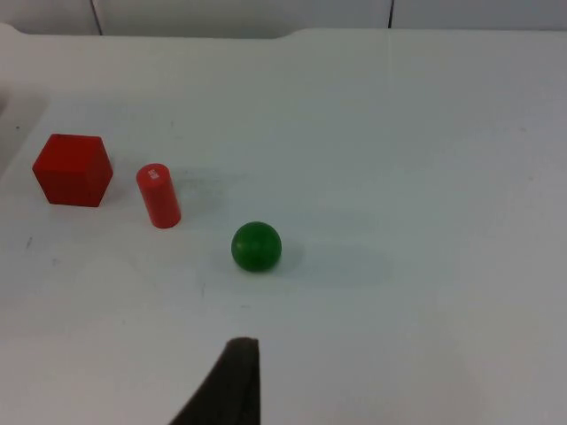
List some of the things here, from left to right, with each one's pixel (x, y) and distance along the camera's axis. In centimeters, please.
1. red cube: [69, 170], 49.2 cm
2. red cylinder: [155, 184], 46.6 cm
3. green ball: [256, 246], 44.9 cm

